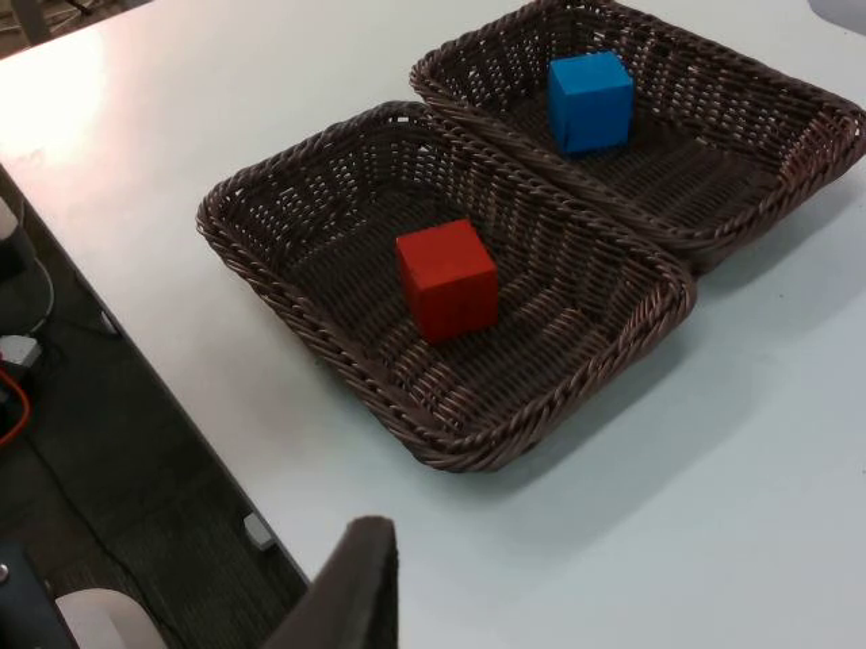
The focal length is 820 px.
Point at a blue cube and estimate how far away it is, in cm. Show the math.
Pixel: (591, 102)
Opposite edges: (583, 54), (597, 151)
Span in pixels = √((597 − 583)² + (151 − 54)²) = 98 px
Real span ≈ 7.1 cm
Distance from the camera = focal length × real span ÷ span in pixels = 820 × 7.1 ÷ 98 = 59.4 cm
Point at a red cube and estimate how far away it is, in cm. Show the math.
Pixel: (448, 279)
Opposite edges: (436, 228), (465, 333)
Span in pixels = √((465 − 436)² + (333 − 228)²) = 109 px
Real span ≈ 6.8 cm
Distance from the camera = focal length × real span ÷ span in pixels = 820 × 6.8 ÷ 109 = 51.2 cm
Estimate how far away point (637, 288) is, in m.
0.49
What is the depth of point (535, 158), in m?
0.54
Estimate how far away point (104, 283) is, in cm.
58.8
